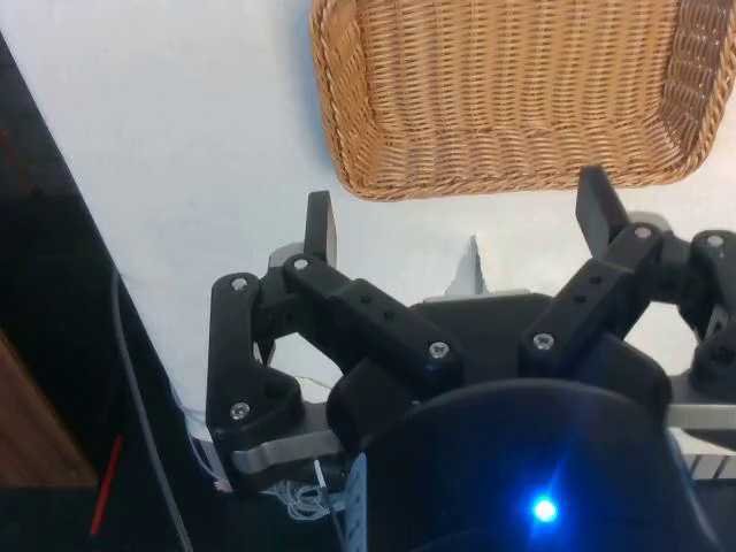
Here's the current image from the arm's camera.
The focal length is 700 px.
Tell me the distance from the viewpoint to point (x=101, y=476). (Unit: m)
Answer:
1.165 metres
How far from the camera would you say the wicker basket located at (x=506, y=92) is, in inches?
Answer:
22.3 inches
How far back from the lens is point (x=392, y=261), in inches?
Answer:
28.5 inches
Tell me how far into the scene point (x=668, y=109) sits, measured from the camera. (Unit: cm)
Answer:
57.1 centimetres
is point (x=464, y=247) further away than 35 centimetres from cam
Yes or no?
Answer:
Yes
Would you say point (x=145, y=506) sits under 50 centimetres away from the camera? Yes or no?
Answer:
No
